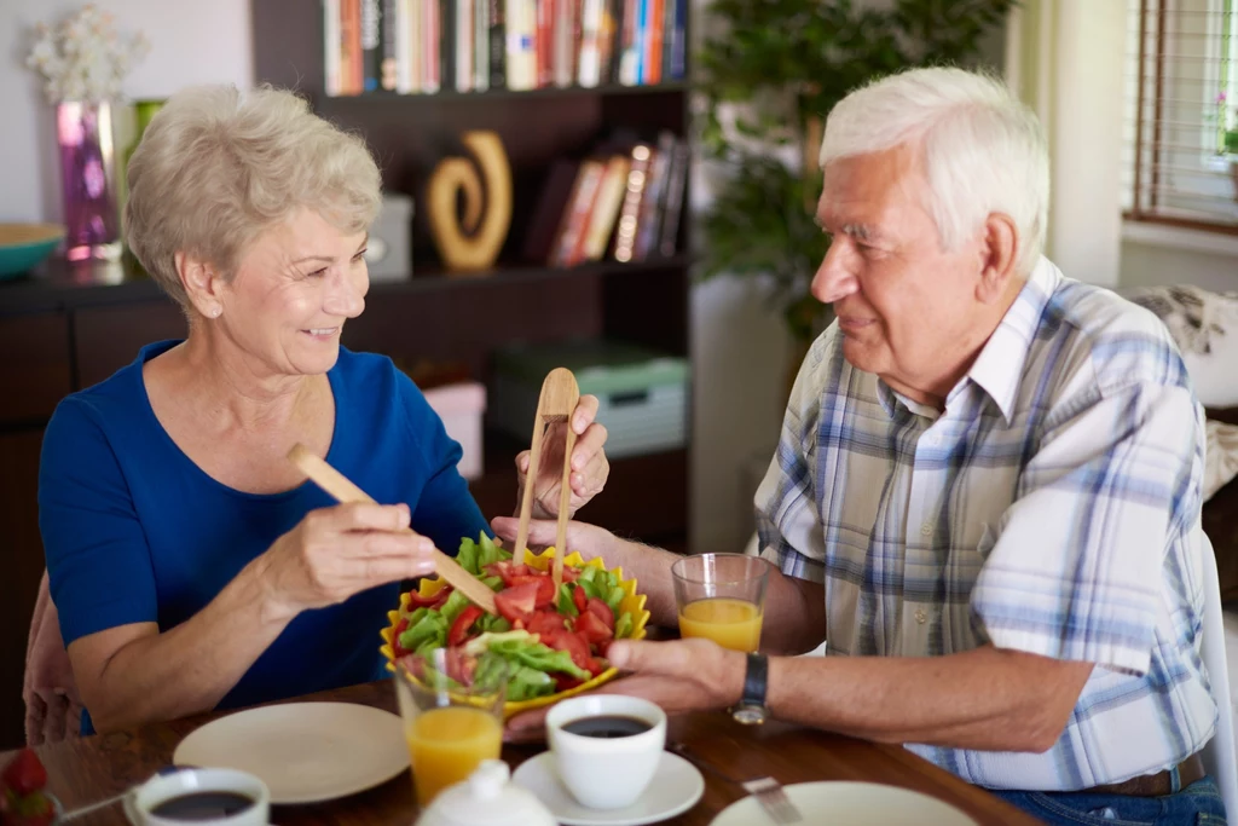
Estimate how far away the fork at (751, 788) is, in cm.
123.0
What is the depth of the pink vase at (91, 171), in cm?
314.1
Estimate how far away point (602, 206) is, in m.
3.637
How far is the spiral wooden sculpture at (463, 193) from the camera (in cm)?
353.7
